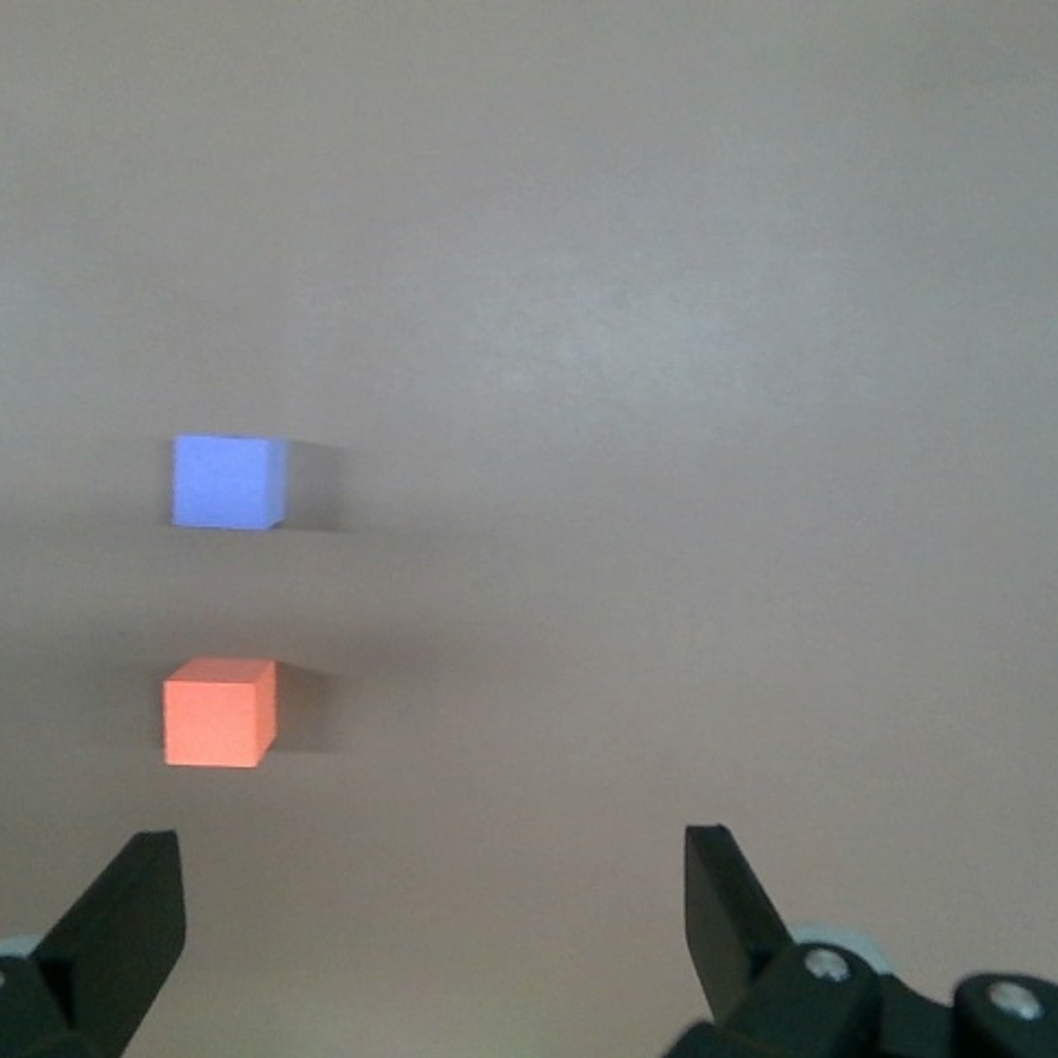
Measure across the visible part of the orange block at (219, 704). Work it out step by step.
Real size ≈ 7.5 cm
Edge pixels: (219, 660), (219, 765)
Apparent size = 765 − 660 = 105 px
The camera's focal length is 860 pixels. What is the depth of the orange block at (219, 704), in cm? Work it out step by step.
Distance from the camera = focal length × real size / apparent size = 860 × 7.5 / 105 = 61.4 cm
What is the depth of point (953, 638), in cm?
63.7
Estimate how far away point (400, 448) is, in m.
0.618
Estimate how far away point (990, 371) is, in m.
0.607
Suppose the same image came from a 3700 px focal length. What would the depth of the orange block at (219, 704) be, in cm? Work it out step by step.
Distance from the camera = focal length × real size / apparent size = 3700 × 7.5 / 105 = 264.3 cm
